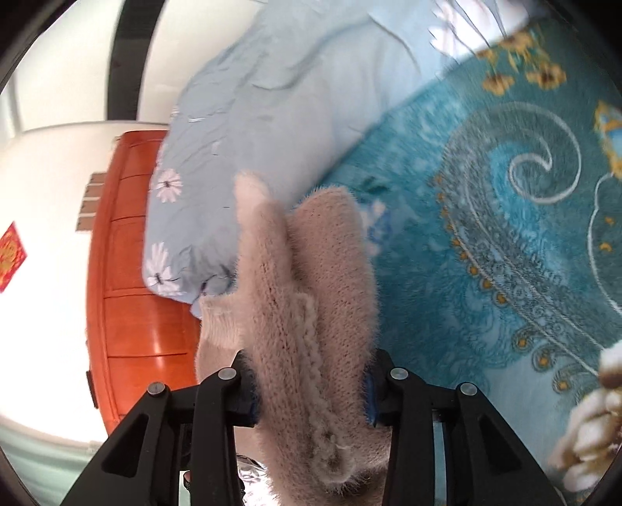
Query: which is deeper the point at (338, 385) or the point at (207, 140)
Result: the point at (207, 140)
Query: How far is the point at (338, 385) from the point at (207, 140) in inches?
Result: 37.2in
Query: How far is it from the point at (160, 215) over to the point at (268, 67) in inches?
Result: 25.2in
Query: Find which of the point at (410, 401) and the point at (160, 215) lies farther from the camera.
Result: the point at (160, 215)
Query: Depth to the point at (137, 292), please. [inches]
Result: 32.9in
Query: If you measured from the camera, how much farther would the point at (147, 120) be than the point at (268, 67) in inches?
Result: 31.1in
